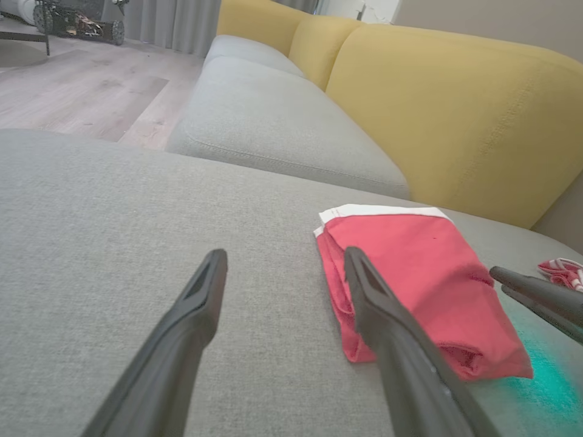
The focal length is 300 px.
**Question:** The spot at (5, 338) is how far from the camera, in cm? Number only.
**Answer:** 15.5

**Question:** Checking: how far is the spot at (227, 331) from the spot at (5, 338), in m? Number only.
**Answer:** 0.127

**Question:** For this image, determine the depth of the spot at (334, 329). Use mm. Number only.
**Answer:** 224

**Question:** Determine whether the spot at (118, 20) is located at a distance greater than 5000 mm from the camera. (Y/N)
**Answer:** N

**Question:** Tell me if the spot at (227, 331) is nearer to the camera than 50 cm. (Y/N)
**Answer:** Y

